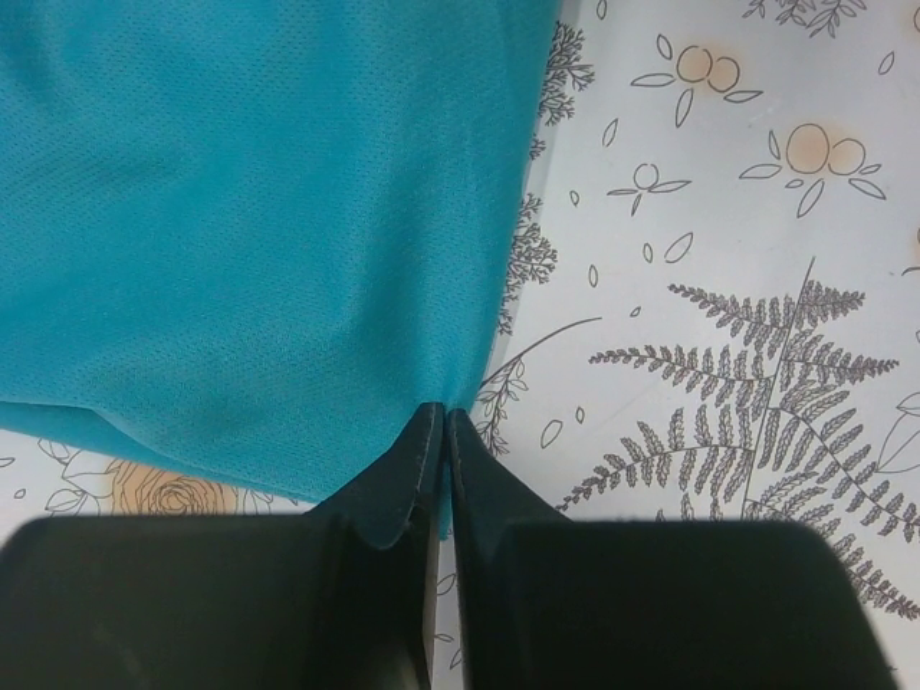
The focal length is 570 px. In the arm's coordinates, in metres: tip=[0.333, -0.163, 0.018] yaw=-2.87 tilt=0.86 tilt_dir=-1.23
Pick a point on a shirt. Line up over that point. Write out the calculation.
Shirt: pixel (260, 216)
Where the gripper would land: (445, 415)
Error right in the picture ≈ -0.045 m
Error up in the picture ≈ 0.051 m
Picture right, in the arm's axes = (cos(yaw), sin(yaw)) = (cos(-2.87), sin(-2.87)) = (-0.963, -0.268)
Picture up, in the arm's axes = (-sin(yaw), cos(yaw)) = (0.268, -0.963)
Move = error right × picture right + error up × picture up = -0.045 × (-0.963, -0.268) + 0.051 × (0.268, -0.963) = (0.057, -0.037) m
Target = tip + move = (0.333, -0.163) + (0.057, -0.037) = (0.390, -0.200) m
Distance to move = √(0.057² + (-0.037)²) = 0.068 m
Already lined up (within 0.02 m)? 0.068 ≥ 0.02, so no
